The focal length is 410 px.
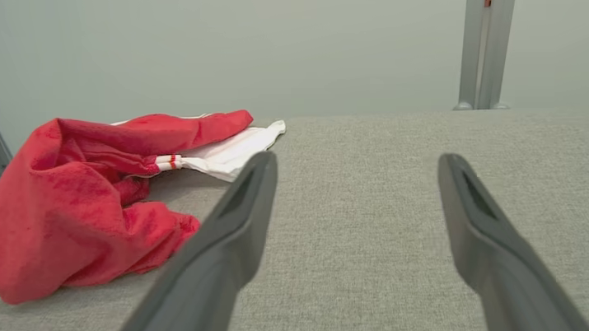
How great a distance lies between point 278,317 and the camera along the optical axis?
9.55 inches

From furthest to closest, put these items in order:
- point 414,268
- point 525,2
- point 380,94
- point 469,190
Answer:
point 380,94 → point 525,2 → point 414,268 → point 469,190

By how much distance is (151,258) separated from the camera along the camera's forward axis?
282 millimetres

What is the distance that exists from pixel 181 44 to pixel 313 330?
650mm

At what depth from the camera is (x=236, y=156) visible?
1.279 ft

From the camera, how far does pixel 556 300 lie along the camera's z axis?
62 mm

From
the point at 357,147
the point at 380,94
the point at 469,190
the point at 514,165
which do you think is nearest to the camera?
the point at 469,190

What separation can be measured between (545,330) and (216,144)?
1.281ft

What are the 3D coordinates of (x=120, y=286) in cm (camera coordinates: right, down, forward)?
(-11.4, 8.0, 28.5)

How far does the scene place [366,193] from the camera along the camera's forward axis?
320 mm

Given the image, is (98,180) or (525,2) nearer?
(98,180)

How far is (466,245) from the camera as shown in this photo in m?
0.082

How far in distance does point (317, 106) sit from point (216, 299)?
729 millimetres

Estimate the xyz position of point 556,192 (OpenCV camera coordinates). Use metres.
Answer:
(0.203, 0.021, 0.289)

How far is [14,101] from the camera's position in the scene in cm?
87.2

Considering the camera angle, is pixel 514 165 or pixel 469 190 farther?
pixel 514 165

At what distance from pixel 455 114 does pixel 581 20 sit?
0.405 meters

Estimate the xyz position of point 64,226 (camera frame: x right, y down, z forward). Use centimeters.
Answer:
(-12.9, 3.4, 24.6)

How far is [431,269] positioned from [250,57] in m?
0.592

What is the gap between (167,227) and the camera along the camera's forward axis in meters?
0.281

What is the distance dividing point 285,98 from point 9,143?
61.9 cm

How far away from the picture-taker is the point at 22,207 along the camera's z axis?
0.249m

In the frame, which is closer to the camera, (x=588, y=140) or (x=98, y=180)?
(x=98, y=180)
